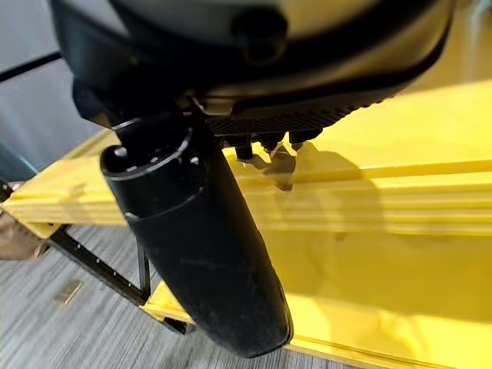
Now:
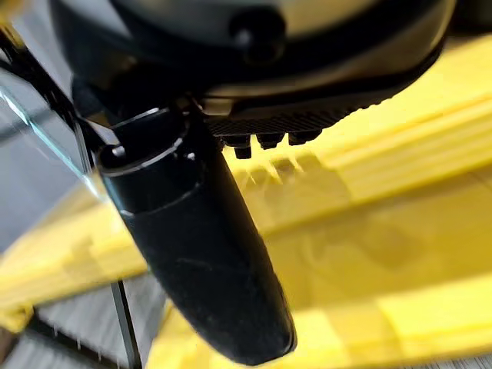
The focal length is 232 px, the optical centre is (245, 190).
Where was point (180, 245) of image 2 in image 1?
on the gripper
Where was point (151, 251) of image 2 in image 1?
on the gripper
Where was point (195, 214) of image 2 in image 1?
on the gripper
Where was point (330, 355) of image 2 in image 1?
[317, 346]
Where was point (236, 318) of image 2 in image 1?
on the gripper
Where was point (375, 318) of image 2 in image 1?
[376, 330]
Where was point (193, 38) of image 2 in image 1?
on the gripper
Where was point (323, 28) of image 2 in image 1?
on the gripper
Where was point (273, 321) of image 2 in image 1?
on the gripper
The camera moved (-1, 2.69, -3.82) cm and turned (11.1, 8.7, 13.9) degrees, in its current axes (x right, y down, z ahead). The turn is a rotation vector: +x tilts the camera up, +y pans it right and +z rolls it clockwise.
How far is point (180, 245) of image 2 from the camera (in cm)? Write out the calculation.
In image 1: it moves with the camera, so can't triangulate
Depth by eye ~ 6.2 cm
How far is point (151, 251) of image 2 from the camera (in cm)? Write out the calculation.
In image 1: it moves with the camera, so can't triangulate
Depth by eye ~ 6.3 cm
